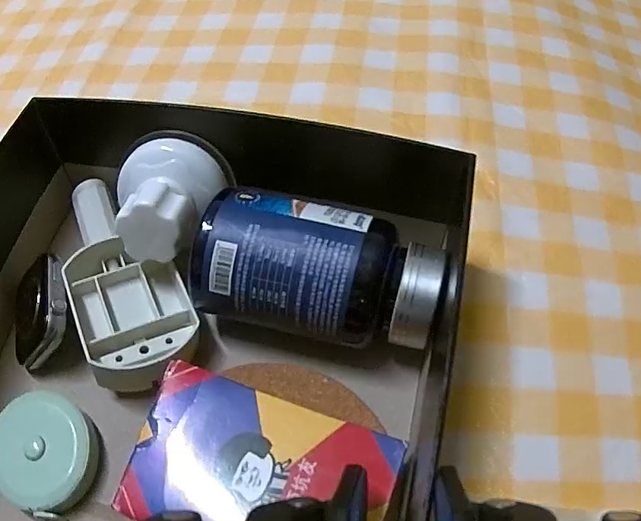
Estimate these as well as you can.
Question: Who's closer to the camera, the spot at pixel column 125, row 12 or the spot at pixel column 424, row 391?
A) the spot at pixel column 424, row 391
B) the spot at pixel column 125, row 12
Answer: A

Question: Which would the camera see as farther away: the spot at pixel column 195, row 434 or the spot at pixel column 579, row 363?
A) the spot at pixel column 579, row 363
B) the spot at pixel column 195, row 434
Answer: A

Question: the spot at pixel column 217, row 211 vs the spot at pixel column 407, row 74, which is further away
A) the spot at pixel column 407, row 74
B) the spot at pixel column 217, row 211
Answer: A

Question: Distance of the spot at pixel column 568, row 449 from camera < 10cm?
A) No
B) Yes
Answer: A

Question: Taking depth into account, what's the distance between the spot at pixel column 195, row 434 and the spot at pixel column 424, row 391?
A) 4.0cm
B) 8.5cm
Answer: B

